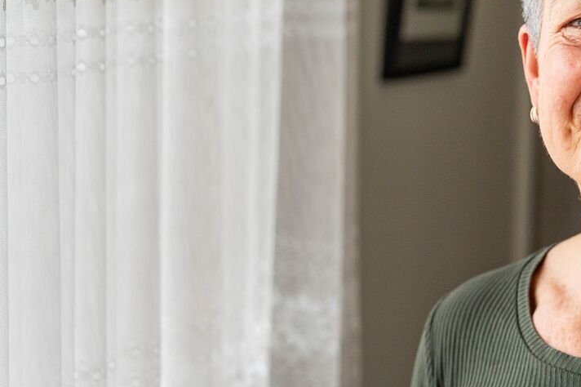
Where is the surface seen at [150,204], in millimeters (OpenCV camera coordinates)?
(-167, 13, 1456)

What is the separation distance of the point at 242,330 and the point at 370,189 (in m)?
0.79

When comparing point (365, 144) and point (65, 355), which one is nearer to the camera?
point (65, 355)

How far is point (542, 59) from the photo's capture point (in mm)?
1087

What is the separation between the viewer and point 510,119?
3442 millimetres

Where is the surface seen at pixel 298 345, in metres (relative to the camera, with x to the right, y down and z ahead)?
(0.01, 0.24, 1.95)

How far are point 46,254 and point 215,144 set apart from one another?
390 mm

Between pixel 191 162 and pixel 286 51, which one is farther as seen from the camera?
pixel 286 51

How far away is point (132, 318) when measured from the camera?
4.73ft

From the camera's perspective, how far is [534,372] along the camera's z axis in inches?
44.2

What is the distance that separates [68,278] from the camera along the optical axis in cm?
131

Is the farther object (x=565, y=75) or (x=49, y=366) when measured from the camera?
(x=49, y=366)

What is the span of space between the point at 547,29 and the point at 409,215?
1592 millimetres

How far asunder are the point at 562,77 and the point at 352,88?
1018 millimetres

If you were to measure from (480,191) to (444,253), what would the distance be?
0.34 meters

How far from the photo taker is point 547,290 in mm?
1213

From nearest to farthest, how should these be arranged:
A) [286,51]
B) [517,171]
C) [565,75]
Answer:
[565,75], [286,51], [517,171]

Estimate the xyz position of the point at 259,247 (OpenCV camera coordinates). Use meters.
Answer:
(-0.04, 0.08, 1.76)

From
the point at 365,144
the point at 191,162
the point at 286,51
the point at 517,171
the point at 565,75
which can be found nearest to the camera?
the point at 565,75

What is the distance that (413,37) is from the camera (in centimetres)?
256

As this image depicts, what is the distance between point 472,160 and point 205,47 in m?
1.66

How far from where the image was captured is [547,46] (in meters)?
1.08

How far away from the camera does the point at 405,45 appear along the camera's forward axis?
252cm
